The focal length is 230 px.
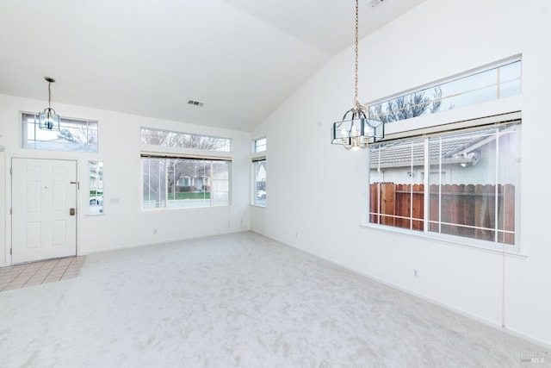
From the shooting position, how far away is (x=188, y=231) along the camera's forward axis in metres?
5.75

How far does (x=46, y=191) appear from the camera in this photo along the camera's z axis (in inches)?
167

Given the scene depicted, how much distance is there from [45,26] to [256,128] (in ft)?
14.0

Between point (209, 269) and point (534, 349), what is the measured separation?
3849 millimetres

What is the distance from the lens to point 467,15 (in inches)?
98.6

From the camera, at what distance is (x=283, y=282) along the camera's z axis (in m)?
3.35

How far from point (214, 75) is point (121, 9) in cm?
154

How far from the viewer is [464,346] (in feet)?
6.73

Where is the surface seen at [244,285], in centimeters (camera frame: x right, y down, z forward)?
(-45, 145, 324)

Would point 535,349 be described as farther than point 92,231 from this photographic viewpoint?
No

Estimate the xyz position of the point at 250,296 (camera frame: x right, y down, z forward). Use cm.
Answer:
(-33, 145, 293)

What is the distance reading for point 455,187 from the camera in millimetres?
2717

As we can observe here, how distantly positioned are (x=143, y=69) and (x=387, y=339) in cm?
491

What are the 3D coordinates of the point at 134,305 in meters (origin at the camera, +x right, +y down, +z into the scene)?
(-1.68, 1.45, 2.71)

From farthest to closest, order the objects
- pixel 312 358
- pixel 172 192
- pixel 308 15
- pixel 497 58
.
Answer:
1. pixel 172 192
2. pixel 308 15
3. pixel 497 58
4. pixel 312 358

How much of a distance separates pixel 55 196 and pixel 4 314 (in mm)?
2501

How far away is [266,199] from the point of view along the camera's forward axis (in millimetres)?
6039

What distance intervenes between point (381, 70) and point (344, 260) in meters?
3.06

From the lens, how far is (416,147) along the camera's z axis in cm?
309

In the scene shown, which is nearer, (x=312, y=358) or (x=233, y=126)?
(x=312, y=358)

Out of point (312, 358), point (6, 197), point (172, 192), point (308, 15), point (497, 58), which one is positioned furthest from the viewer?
point (172, 192)

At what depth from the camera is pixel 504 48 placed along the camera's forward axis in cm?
228
